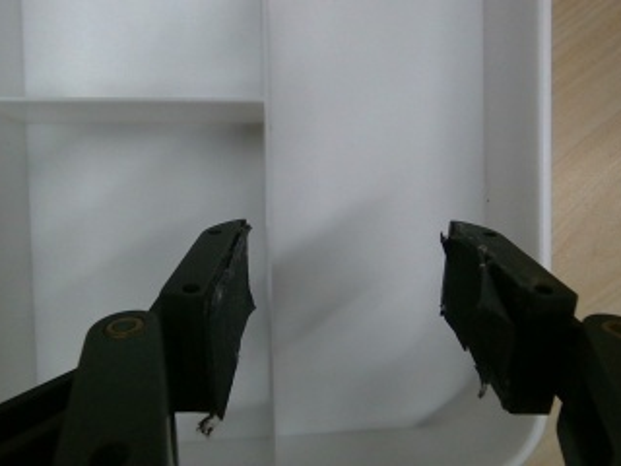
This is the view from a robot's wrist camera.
[INFO] depth of the white tray at pixel 387,146: 14.4 cm
[INFO] distance camera to pixel 132,253: 13.7 cm
[INFO] pixel 606,331 depth: 6.7 cm
[INFO] pixel 0,280 camera depth: 11.9 cm
[INFO] greater camera distance (pixel 208,183, pixel 513,354): Pixel 208,183
